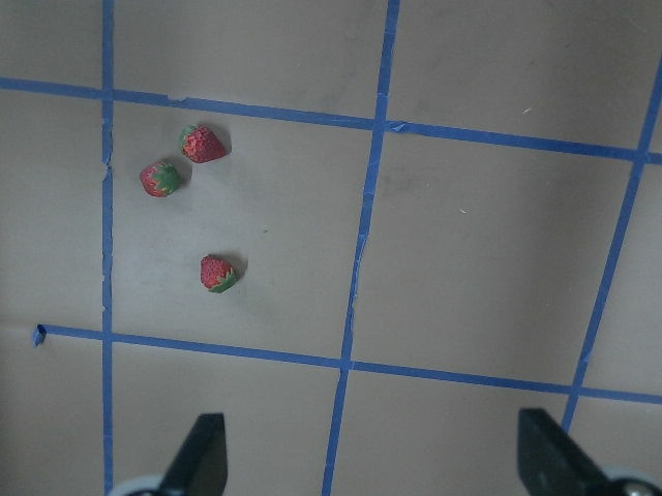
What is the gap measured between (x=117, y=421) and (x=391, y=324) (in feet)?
1.019

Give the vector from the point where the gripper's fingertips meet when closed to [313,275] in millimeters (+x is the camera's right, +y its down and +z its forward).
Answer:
(-30, -33, 304)

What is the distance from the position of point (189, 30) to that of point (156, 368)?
327 mm

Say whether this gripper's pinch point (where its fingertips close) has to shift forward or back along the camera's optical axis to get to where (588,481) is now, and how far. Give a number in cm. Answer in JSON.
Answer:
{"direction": "back", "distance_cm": 5.1}

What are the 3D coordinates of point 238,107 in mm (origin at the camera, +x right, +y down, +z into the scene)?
(-84, -126, 427)

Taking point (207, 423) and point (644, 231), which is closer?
point (207, 423)

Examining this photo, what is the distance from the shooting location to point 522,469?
143 mm

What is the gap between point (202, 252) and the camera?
46.2 centimetres

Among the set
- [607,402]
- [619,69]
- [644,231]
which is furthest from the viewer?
[607,402]

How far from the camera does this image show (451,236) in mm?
450

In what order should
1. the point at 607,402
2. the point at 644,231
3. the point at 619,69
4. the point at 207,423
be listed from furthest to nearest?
the point at 607,402
the point at 644,231
the point at 619,69
the point at 207,423

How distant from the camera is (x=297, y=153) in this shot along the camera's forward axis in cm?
43.6

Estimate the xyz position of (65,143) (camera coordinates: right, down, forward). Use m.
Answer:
(-0.244, -0.098, 0.439)

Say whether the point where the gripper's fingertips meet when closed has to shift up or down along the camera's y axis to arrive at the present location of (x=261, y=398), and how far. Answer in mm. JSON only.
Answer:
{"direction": "down", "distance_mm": 97}

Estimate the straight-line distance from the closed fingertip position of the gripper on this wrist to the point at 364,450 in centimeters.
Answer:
38.6

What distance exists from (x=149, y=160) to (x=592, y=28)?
402mm

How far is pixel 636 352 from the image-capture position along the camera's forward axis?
475 millimetres

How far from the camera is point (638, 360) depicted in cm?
47.7

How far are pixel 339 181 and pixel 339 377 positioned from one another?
20.0 cm

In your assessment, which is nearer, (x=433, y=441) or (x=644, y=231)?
(x=644, y=231)

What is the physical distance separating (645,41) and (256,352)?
0.451m

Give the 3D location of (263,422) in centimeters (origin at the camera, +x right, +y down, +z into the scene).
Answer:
(-7.3, 18.2, 50.7)

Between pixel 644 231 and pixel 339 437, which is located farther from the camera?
pixel 339 437

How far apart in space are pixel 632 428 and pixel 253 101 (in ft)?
1.645

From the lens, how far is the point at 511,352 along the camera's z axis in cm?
47.9

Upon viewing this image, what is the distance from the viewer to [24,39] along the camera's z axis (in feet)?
1.367

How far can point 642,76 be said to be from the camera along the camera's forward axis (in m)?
0.410
